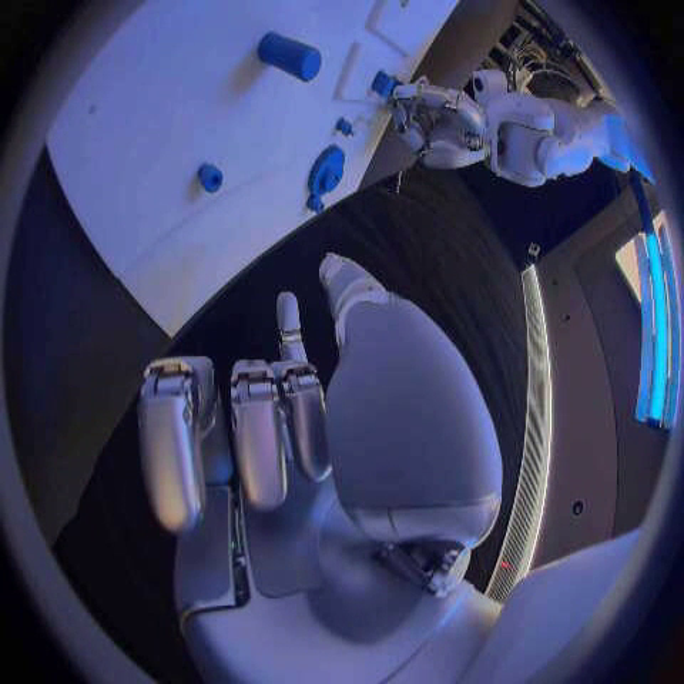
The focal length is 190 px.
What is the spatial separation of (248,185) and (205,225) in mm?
48

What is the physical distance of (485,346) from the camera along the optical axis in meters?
1.123

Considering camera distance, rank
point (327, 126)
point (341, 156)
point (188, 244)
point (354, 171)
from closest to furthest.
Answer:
1. point (188, 244)
2. point (327, 126)
3. point (341, 156)
4. point (354, 171)

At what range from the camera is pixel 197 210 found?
110 mm

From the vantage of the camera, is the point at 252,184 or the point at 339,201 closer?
the point at 252,184

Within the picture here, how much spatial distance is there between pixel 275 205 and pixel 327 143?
0.284 feet

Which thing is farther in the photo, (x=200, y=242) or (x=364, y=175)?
(x=364, y=175)

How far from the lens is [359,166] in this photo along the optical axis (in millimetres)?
291

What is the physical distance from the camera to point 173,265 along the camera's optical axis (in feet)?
0.392

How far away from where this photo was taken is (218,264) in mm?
175

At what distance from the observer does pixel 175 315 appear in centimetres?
15.6

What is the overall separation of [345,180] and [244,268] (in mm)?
213

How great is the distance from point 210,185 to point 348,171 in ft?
0.843

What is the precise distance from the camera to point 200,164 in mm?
88

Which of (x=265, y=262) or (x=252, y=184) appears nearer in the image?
(x=252, y=184)

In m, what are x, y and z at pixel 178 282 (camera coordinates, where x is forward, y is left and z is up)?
(0.137, 0.146, 0.042)

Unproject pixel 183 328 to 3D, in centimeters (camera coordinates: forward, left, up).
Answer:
(17.9, 18.0, 1.1)

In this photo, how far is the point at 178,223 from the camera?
0.102 m

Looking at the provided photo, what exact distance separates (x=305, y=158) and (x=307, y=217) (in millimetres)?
104

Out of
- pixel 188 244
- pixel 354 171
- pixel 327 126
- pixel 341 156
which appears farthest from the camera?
pixel 354 171

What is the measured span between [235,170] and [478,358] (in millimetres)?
1395

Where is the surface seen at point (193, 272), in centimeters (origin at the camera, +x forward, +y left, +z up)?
(14.7, 13.8, 5.1)

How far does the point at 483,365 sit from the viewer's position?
1075 millimetres
